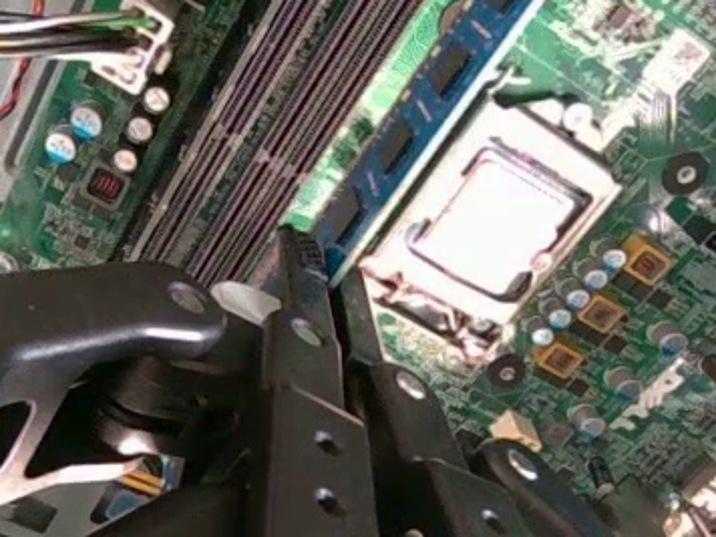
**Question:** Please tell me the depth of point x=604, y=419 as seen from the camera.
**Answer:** 0.266 m.

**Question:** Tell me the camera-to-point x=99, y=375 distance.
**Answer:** 0.106 m.

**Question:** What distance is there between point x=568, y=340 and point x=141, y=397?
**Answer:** 0.166 m.

